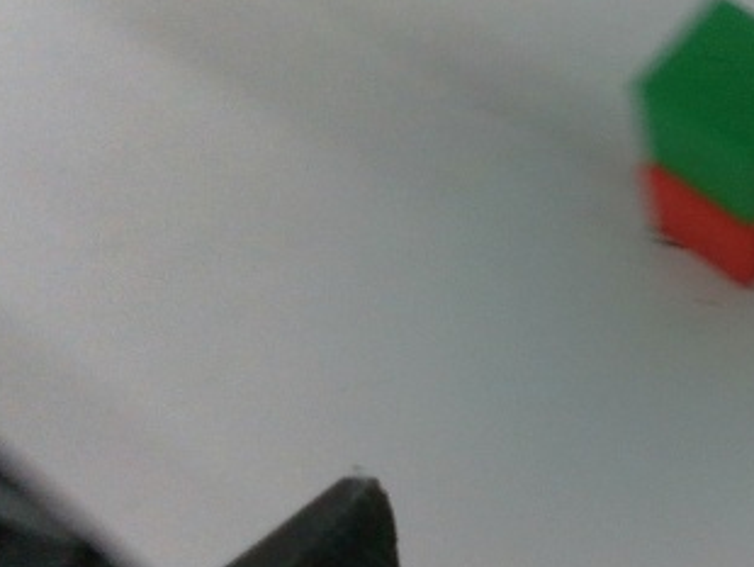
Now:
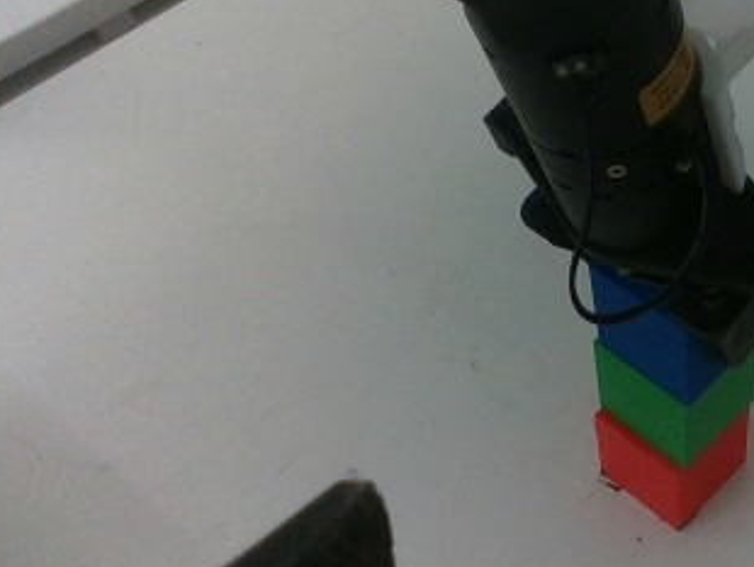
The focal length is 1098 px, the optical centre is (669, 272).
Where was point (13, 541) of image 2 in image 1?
[25, 342]
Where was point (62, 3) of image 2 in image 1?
out of view
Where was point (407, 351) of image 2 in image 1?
[424, 103]
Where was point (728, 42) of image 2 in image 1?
moved
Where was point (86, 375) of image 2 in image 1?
[71, 153]
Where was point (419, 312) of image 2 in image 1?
[432, 56]
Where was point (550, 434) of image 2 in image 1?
[596, 189]
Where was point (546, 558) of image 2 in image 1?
[603, 328]
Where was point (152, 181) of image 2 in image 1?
out of view
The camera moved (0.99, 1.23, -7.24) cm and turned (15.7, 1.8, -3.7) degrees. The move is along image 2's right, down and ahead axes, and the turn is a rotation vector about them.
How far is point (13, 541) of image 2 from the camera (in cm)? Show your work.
Match in image 1: (25, 342)
Lens distortion: small
Corrected for the turn = (25, 342) rotated by (-15.7, -1.8, 3.7) degrees = (-72, 615)
Shift in x = -72 - 13 = -85 px
Pixels from centre = -72 - 669 = -741 px
Depth = (focal length · move right - pixels from centre · move ahead) / shift = (1098 · 0.99 - (-741) · (-7.24)) / (-85) = (1087.02 - 5364.84) / (-85) = -4277.82 / (-85) = 50.3 cm
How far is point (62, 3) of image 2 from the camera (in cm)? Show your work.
Match in image 1: out of view, so can't triangulate
Depth ≈ 75.7 cm
